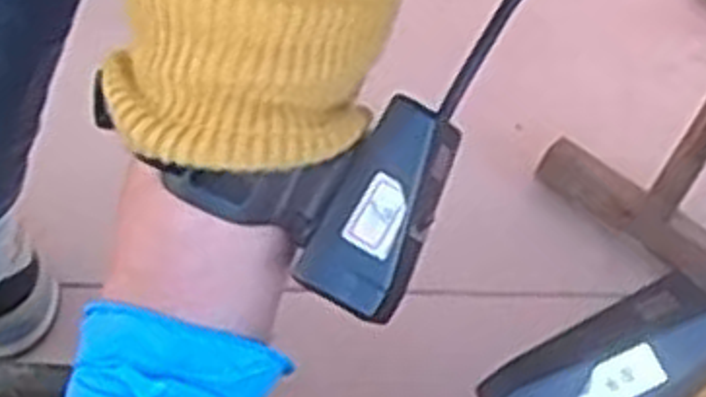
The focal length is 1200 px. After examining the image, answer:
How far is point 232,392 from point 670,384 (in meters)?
0.141

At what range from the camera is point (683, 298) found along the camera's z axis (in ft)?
1.136

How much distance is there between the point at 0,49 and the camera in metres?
0.515

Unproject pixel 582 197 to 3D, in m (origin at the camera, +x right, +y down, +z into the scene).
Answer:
(0.138, -0.002, 0.752)

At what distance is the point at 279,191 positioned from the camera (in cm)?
39.1

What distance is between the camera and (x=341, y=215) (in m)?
0.388

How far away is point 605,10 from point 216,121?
1.707 ft

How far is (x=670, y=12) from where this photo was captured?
83.8cm

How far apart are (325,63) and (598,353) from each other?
11.8 cm

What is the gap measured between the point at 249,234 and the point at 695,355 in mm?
139

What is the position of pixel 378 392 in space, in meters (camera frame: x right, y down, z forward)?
(0.014, 0.114, 0.731)

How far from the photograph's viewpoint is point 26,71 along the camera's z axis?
1.790 ft

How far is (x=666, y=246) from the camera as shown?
723mm

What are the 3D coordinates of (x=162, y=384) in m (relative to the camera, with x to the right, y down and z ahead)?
(-0.062, 0.060, 0.392)

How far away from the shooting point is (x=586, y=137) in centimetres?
83.0

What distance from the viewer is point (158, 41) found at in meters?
0.372
